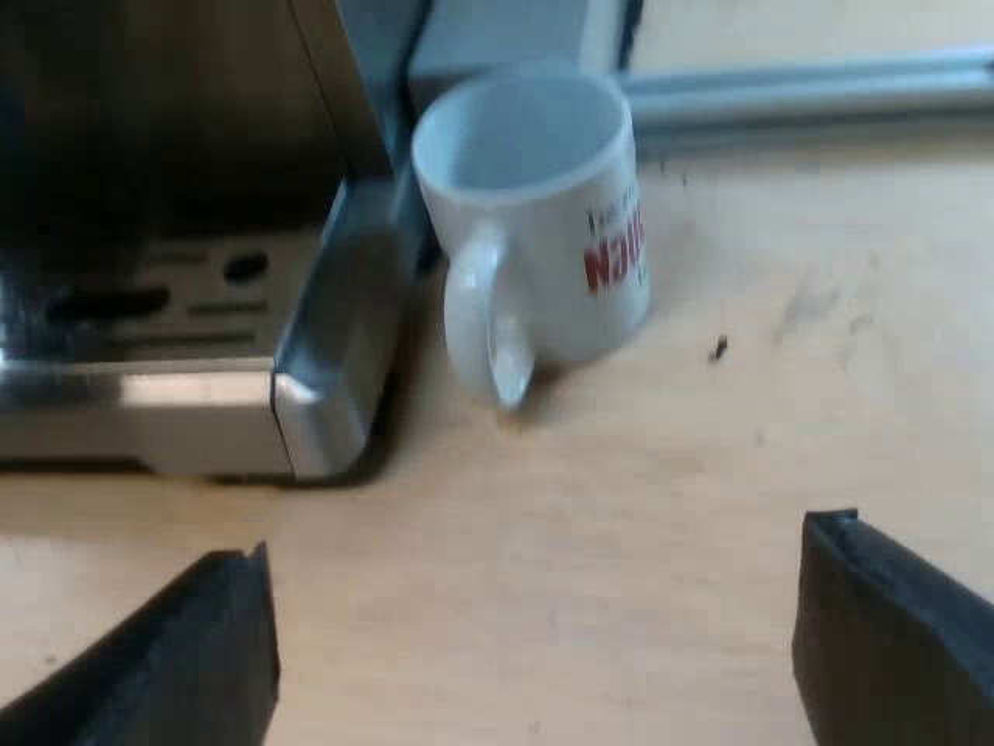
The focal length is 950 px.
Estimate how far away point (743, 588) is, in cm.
30.8
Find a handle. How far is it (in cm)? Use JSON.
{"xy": [491, 353], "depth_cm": 33.4}
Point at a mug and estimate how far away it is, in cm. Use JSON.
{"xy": [522, 154], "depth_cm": 37.9}
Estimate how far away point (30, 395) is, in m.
0.364
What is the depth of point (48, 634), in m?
0.352
